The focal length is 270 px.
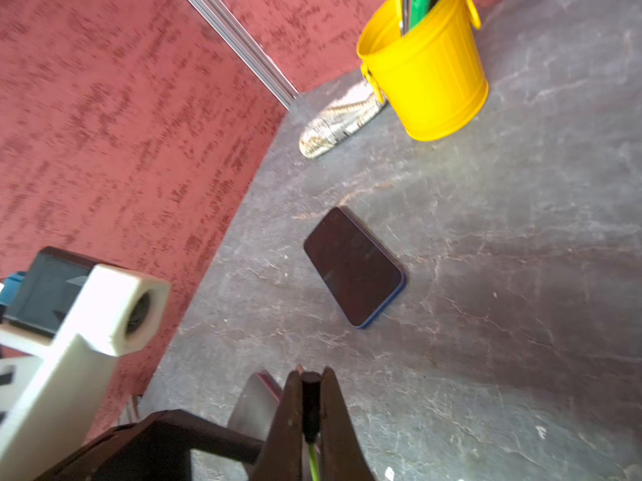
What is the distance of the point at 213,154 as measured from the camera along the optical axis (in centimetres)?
58.7

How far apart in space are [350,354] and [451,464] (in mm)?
105

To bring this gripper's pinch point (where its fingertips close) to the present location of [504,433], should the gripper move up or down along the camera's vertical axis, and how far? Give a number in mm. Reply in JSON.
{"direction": "down", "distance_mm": 64}

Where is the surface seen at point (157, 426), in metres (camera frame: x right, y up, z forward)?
(-0.087, -0.092, 0.140)

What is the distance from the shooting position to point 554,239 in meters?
0.21

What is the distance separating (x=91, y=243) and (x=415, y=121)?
0.55 meters

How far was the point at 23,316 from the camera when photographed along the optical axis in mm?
101

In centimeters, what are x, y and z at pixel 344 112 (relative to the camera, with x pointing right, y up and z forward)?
(3.5, 18.1, 40.8)

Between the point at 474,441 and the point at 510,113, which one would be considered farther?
the point at 510,113

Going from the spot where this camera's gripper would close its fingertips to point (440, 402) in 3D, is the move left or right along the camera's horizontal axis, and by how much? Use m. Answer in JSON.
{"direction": "right", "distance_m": 0.092}

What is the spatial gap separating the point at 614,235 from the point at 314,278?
0.847ft

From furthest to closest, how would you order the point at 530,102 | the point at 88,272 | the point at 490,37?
the point at 490,37 → the point at 530,102 → the point at 88,272

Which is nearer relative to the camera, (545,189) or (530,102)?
(545,189)

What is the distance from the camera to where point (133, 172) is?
1.605 feet

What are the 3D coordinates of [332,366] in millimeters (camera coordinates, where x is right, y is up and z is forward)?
(11, -117, 274)

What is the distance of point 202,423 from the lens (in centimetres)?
15.0

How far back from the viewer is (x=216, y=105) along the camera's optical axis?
1.897 feet

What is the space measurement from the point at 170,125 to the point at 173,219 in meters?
0.18

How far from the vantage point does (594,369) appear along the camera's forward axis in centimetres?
16.7

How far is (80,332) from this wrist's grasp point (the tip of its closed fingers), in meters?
0.09

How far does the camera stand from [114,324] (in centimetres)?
10.7

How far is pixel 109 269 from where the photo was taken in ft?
0.35

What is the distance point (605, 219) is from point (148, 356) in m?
0.69

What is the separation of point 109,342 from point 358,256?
23.4 cm

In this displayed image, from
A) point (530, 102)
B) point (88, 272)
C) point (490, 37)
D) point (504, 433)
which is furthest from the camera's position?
point (490, 37)

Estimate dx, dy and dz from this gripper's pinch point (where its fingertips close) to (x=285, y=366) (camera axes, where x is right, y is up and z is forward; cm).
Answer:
(-3.7, -8.7, 21.7)

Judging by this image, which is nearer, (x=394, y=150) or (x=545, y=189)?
(x=545, y=189)
